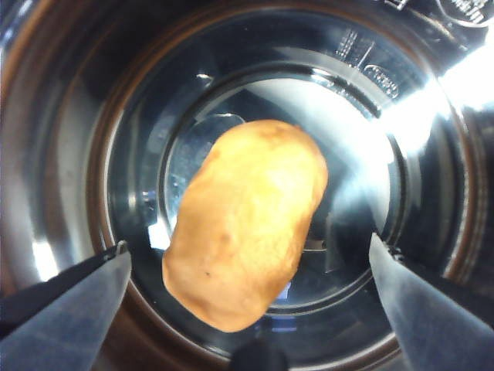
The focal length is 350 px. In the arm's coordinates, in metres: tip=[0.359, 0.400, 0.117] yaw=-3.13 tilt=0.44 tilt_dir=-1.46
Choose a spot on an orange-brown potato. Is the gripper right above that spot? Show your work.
Orange-brown potato: at (248, 223)
Spot straight below the gripper: (252, 251)
Error right in the picture ≈ -0.001 m
Error up in the picture ≈ 0.011 m
Picture right, in the arm's axes = (cos(yaw), sin(yaw)) = (cos(-3.13), sin(-3.13)) = (-1.000, -0.012)
Picture up, in the arm's axes = (-sin(yaw), cos(yaw)) = (0.012, -1.000)
Move = error right · picture right + error up · picture up = -0.001 · (-1.000, -0.012) + 0.011 · (0.012, -1.000) = (0.001, -0.011) m
Target = tip + move = (0.359, 0.400) + (0.001, -0.011) = (0.360, 0.389) m
Length of the move = √(0.001² + (-0.011)²) = 0.011 m
Lined up (within 0.02 m)? 0.011 < 0.02, so yes
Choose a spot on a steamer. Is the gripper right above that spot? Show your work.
Steamer: at (69, 154)
Spot straight below the gripper: (252, 251)
Error right in the picture ≈ -0.087 m
Error up in the picture ≈ 0.040 m
Picture right, in the arm's axes = (cos(yaw), sin(yaw)) = (cos(-3.13), sin(-3.13)) = (-1.000, -0.012)
Picture up, in the arm's axes = (-sin(yaw), cos(yaw)) = (0.012, -1.000)
Move = error right · picture right + error up · picture up = -0.087 · (-1.000, -0.012) + 0.040 · (0.012, -1.000) = (0.087, -0.039) m
Target = tip + move = (0.359, 0.400) + (0.087, -0.039) = (0.446, 0.361) m
Length of the move = √(0.087² + (-0.039)²) = 0.095 m
Lined up (within 0.02 m)? 0.095 ≥ 0.02, so no
